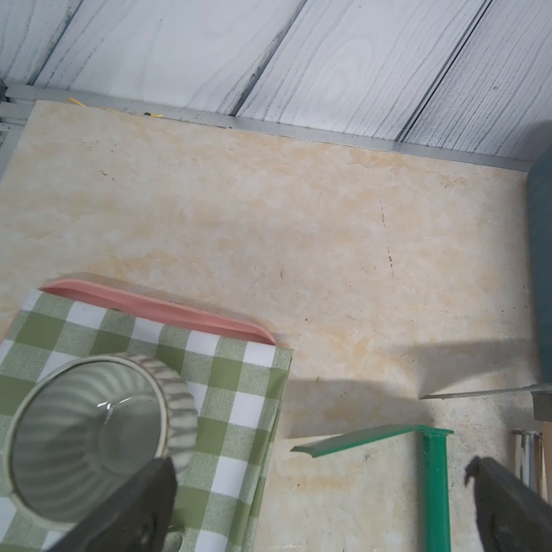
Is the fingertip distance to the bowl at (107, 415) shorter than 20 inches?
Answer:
yes
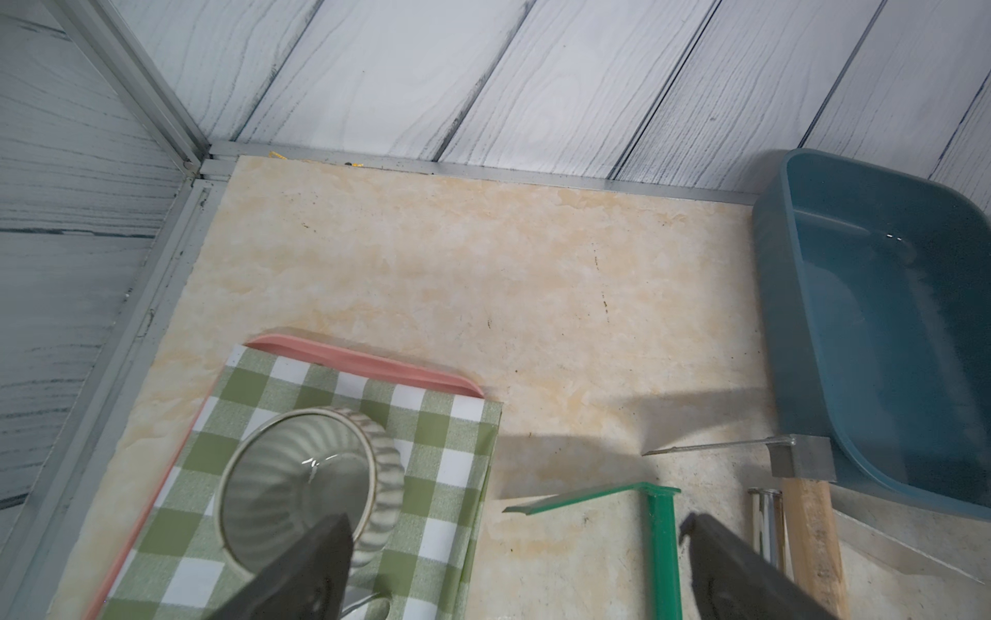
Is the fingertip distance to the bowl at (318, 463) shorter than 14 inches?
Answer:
yes
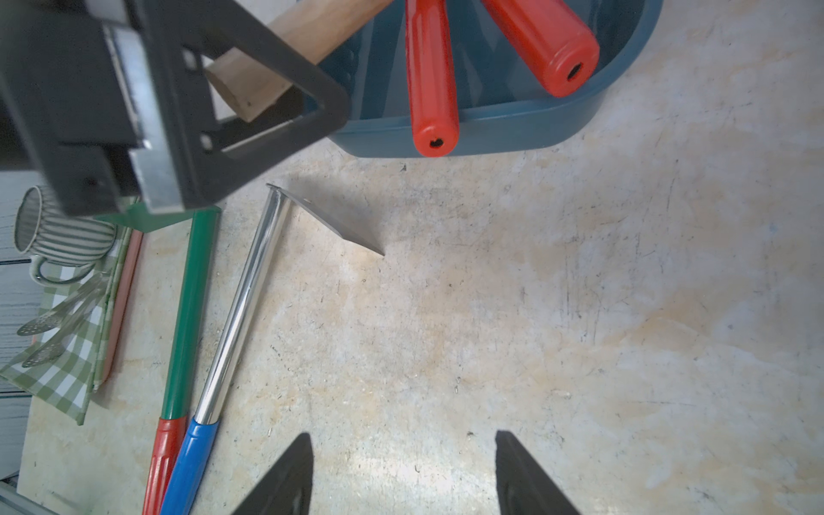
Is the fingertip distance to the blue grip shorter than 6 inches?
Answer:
no
